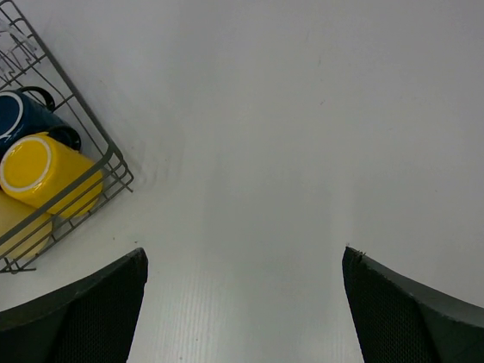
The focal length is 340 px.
Query: From the camera's view, if the gripper moved a little leftward, would the space between it and the dark blue mug at [10, 115] get larger or smaller?
a) larger
b) smaller
Result: b
Query: Would the dark blue mug at [10, 115] be left of centre in a horizontally flipped copy of this image?
a) no
b) yes
Result: a
